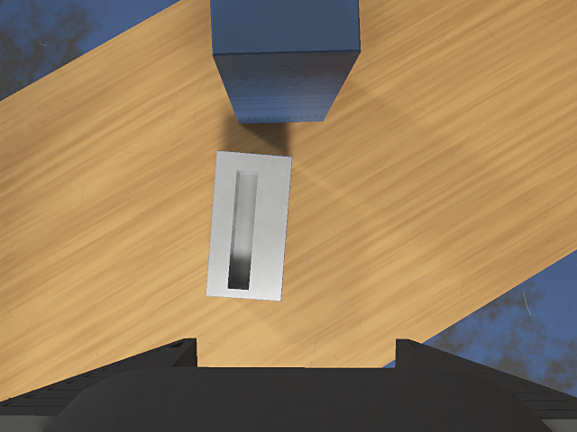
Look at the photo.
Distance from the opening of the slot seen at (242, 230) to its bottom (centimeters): 2.3
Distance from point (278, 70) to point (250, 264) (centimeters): 13.6
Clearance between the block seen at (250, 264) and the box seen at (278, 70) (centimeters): 2.7
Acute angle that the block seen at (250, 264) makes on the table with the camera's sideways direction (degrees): 85
